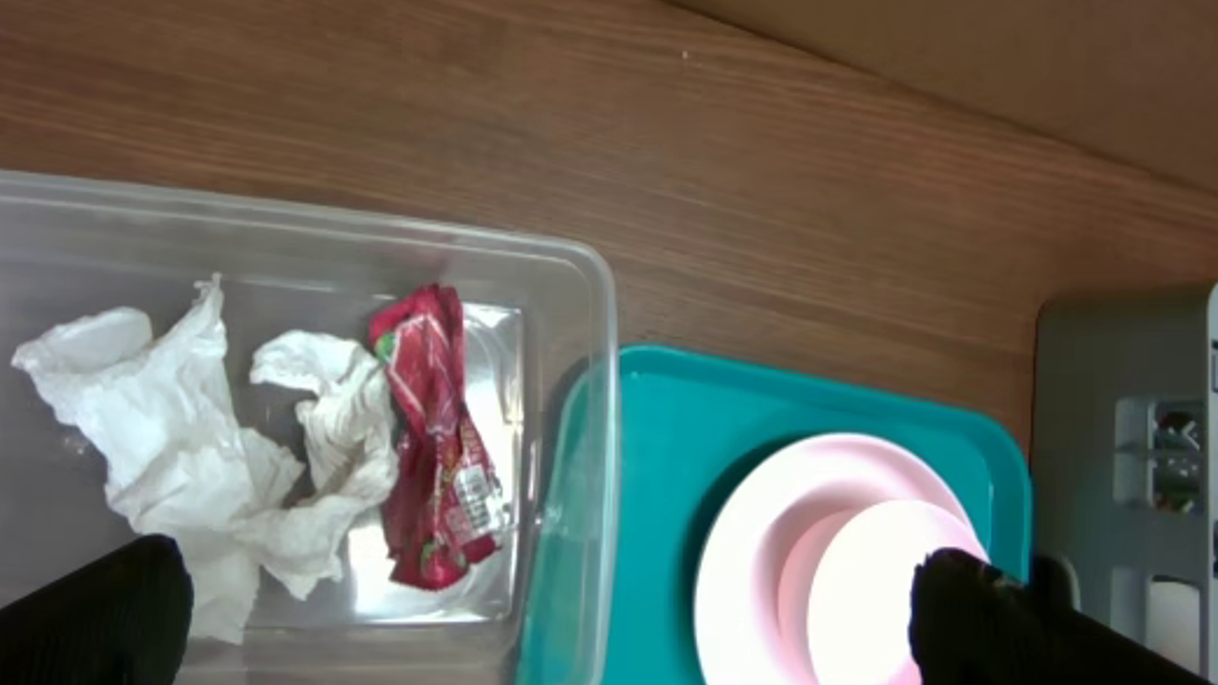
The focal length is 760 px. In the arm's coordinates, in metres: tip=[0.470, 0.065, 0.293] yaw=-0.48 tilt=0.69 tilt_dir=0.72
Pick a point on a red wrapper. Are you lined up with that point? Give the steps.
Red wrapper: at (431, 438)
Going straight down, the gripper lands at: (389, 482)
Error right in the image ≈ 0.018 m
Error up in the image ≈ 0.020 m
Image right, in the arm's axes = (cos(yaw), sin(yaw)) = (cos(-0.48), sin(-0.48)) = (0.887, -0.462)
Image up, in the arm's axes = (-sin(yaw), cos(yaw)) = (0.462, 0.887)
Move = error right * image right + error up * image up = 0.018 * (0.887, -0.462) + 0.020 * (0.462, 0.887) = (0.025, 0.009) m
Goal = tip + move = (0.470, 0.065) + (0.025, 0.009) = (0.495, 0.074) m
Length of the move = sqrt(0.025^2 + 0.009^2) = 0.027 m
Lined up (within 0.02 m)? 0.027 >= 0.02, so no
